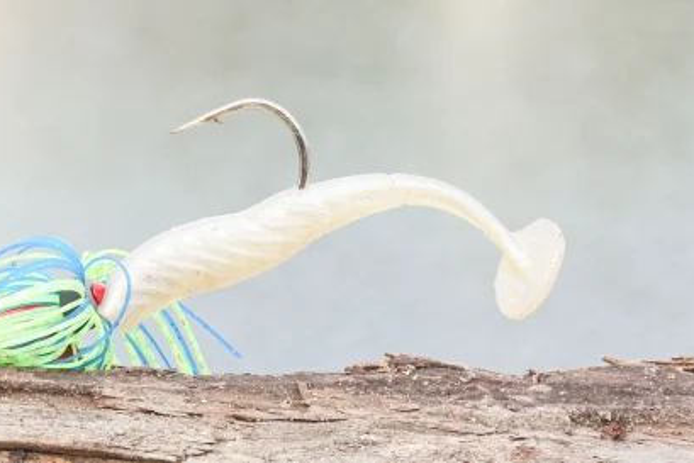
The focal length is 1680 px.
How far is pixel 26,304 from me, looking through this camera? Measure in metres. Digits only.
0.302

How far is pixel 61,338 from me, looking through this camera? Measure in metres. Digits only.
0.298

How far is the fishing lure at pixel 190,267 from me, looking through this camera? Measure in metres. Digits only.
0.306

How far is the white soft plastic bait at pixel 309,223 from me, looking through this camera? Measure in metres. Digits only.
0.306

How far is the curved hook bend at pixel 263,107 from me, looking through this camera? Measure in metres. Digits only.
0.307

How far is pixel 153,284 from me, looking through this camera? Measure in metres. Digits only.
0.305

